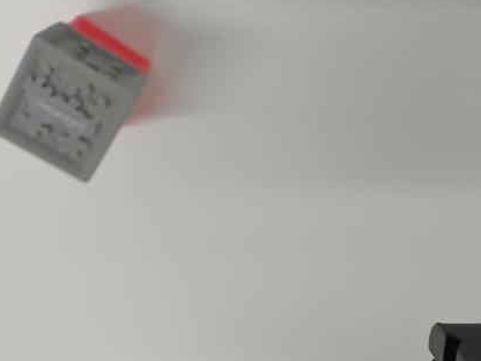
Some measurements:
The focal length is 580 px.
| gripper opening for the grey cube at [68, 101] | 55 millimeters |
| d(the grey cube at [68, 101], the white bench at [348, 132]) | 198 millimeters |
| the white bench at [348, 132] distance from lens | 398 millimeters |
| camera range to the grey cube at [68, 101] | 287 millimeters |
